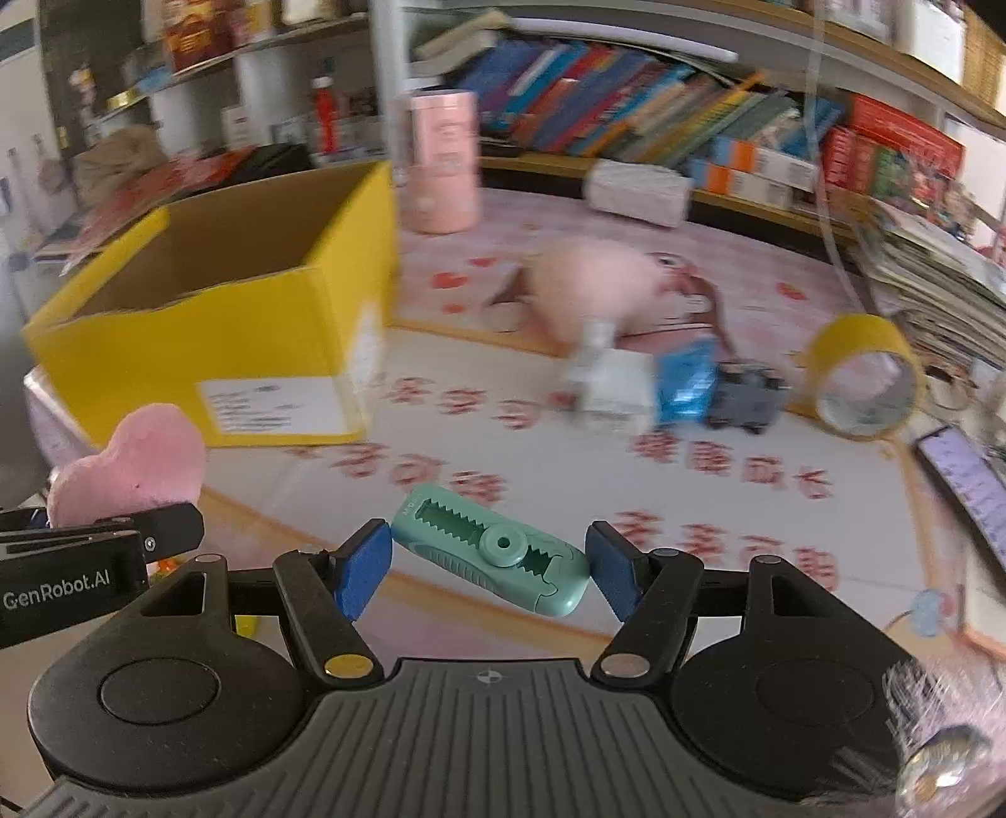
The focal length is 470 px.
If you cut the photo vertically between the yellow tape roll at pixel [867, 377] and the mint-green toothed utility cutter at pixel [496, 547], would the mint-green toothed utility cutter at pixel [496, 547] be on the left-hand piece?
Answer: yes
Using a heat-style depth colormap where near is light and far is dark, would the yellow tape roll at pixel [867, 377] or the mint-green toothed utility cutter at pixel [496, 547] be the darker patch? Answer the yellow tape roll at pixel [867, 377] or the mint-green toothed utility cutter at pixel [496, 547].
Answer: the yellow tape roll
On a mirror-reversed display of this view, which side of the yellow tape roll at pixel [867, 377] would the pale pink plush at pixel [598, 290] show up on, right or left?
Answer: right
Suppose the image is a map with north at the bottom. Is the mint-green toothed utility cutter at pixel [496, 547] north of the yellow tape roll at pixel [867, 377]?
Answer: yes
